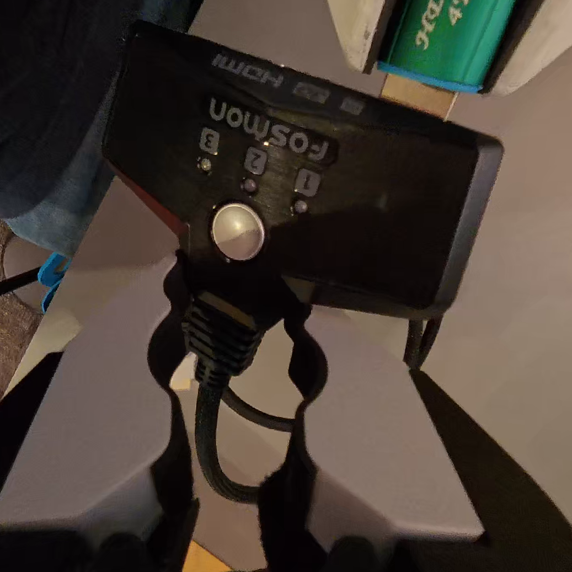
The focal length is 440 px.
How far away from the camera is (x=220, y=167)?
0.106 m

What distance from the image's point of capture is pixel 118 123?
117mm

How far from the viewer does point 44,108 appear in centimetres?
28.1

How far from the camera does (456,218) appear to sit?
3.56 inches

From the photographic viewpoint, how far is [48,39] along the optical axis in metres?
0.253

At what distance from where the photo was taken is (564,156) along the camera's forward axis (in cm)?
26.7

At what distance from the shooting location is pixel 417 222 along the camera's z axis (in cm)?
9.3

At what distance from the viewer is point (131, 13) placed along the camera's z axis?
0.277m

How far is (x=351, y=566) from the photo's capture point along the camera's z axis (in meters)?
0.057
